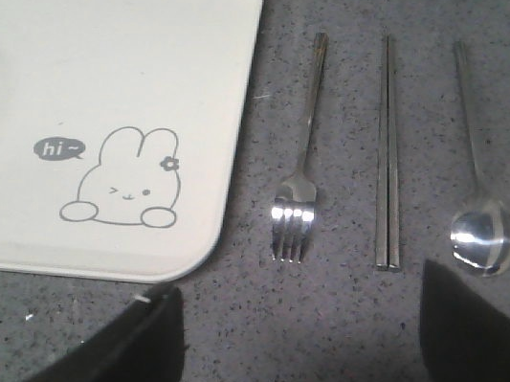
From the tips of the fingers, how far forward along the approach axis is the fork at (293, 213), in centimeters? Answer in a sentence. The fingertips would draw level with the fork at (293, 213) after a forward move of 15.8 cm.
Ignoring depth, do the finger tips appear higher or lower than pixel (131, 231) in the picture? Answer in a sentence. In the picture, the finger tips appear lower than pixel (131, 231).
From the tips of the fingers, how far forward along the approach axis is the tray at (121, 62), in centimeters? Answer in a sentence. The fingertips would draw level with the tray at (121, 62) after a forward move of 24.9 cm.
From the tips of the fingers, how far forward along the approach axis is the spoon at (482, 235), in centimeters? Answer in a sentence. The fingertips would draw level with the spoon at (482, 235) after a forward move of 14.9 cm.
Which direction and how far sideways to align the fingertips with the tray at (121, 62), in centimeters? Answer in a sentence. Taken left-right from the claw, the tray at (121, 62) is located 13.0 cm to the left.
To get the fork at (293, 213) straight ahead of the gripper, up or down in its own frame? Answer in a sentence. For pointing at the fork at (293, 213), the required vertical shift in gripper coordinates is down.
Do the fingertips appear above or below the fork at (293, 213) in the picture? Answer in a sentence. The fingertips appear below the fork at (293, 213) in the picture.
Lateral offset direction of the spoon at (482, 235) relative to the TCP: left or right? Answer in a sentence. To center on the spoon at (482, 235), the arm must translate right.
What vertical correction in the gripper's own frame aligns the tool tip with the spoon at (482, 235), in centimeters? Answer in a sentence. For the arm to point straight at the spoon at (482, 235), its up/down shift in the tool frame is 5.3 cm down.
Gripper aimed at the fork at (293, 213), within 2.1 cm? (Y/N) N
